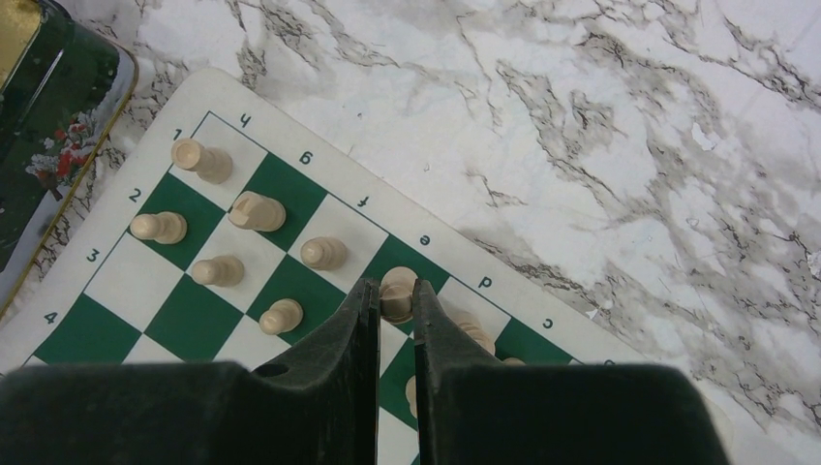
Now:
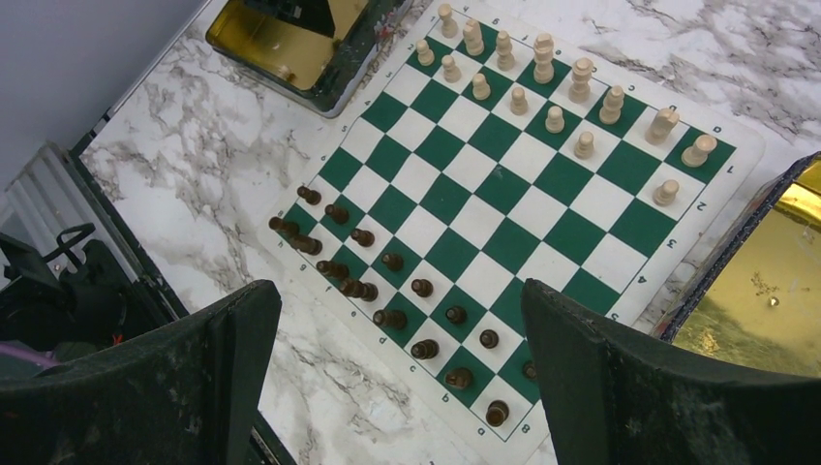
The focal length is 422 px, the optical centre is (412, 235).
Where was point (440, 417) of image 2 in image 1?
out of view
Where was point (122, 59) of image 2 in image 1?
out of view
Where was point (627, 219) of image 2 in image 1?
out of view
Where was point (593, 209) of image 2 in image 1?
out of view
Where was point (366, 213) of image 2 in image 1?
out of view
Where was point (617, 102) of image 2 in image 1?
hidden
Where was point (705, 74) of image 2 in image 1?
[656, 302]
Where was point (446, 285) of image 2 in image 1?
out of view
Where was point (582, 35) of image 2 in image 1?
[466, 206]
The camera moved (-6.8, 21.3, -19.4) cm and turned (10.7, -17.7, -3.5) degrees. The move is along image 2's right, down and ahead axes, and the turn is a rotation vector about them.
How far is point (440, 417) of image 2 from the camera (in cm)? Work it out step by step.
Match in image 1: out of view, so can't triangulate
Depth by eye ≈ 35.0 cm
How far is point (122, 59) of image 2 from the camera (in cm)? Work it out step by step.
Match in image 1: out of view, so can't triangulate
Depth by eye ≈ 57.5 cm
